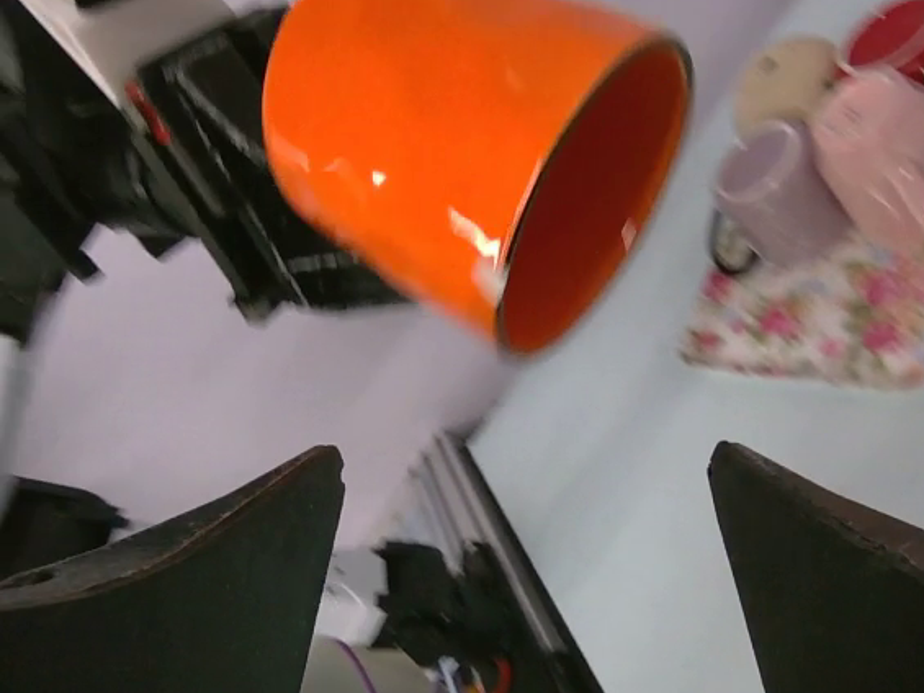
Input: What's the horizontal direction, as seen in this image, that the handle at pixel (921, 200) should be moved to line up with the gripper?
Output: Left
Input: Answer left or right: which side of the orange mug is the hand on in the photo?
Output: Right
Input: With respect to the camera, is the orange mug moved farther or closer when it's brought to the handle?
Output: Farther
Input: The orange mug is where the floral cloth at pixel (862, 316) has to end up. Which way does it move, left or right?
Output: Left
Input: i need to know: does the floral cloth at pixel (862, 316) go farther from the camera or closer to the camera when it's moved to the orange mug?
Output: Closer
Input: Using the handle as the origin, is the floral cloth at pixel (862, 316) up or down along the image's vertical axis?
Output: Down
